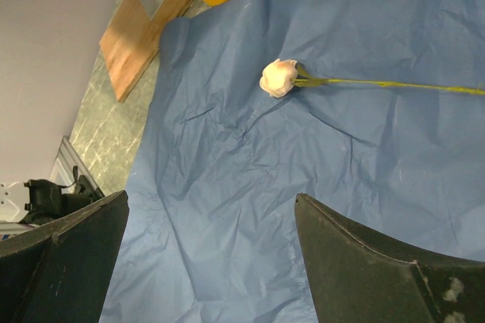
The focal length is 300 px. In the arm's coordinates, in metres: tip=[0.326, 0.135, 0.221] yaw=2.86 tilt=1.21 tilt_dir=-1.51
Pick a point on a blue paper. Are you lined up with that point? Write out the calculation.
Blue paper: at (391, 151)
Where the gripper would land if it went straight down: (353, 212)
Offset right in the picture ≈ 0.041 m
Offset up in the picture ≈ 0.057 m
Picture right, in the arm's axes = (cos(yaw), sin(yaw)) = (cos(2.86), sin(2.86)) = (-0.961, 0.278)
Picture up, in the arm's axes = (-sin(yaw), cos(yaw)) = (-0.278, -0.961)
Move = offset right × picture right + offset up × picture up = 0.041 × (-0.961, 0.278) + 0.057 × (-0.278, -0.961) = (-0.055, -0.043) m
New position = tip + move = (0.326, 0.135) + (-0.055, -0.043) = (0.271, 0.092) m
Distance to move = √((-0.055)² + (-0.043)²) = 0.070 m
Lined up (within 0.02 m)? 0.070 ≥ 0.02, so no
